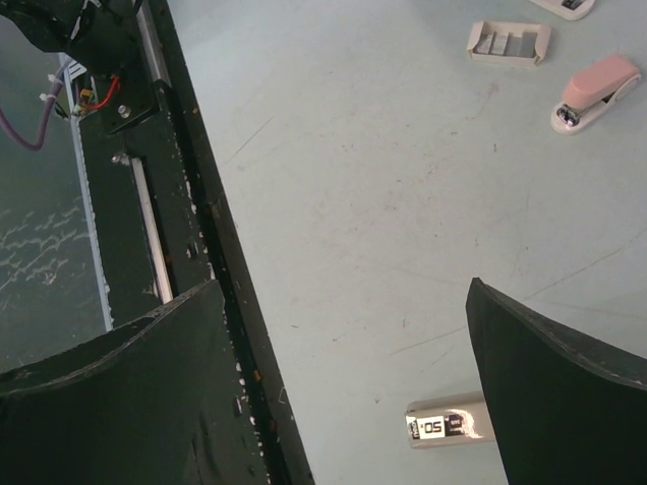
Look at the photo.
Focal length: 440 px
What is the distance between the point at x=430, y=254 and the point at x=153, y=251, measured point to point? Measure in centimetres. ~27cm
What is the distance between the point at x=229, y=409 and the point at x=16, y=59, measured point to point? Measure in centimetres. ~57cm
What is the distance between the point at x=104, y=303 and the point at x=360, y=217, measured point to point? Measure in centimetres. ~27cm
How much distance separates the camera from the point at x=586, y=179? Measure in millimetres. It's roughly 327mm from the lens.
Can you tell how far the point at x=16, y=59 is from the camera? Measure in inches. Approximately 24in.
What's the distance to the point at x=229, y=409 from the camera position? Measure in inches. It's roughly 15in from the lens.
